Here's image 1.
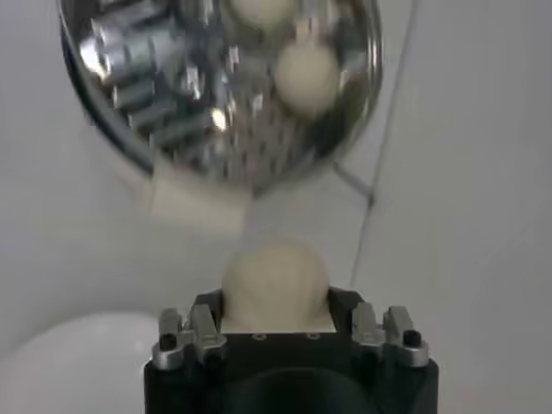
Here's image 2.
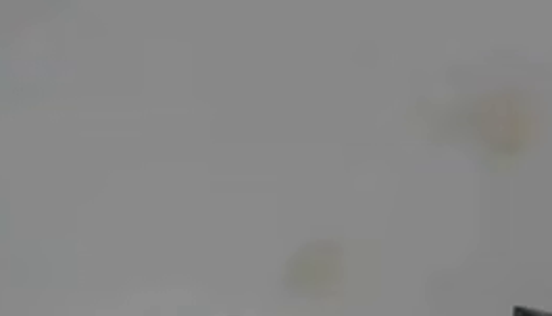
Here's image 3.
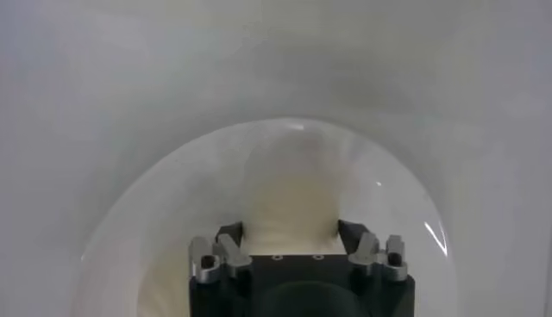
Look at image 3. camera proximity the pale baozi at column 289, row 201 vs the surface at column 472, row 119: the pale baozi at column 289, row 201
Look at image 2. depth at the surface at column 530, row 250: 67 cm
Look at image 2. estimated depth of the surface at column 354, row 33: 67 cm
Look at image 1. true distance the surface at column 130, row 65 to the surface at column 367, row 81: 23 cm
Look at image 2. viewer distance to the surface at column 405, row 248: 68 cm
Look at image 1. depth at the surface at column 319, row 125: 40 cm
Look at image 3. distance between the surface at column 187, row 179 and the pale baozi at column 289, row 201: 8 cm
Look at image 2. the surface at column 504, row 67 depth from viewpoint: 66 cm
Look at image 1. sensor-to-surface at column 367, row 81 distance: 37 cm
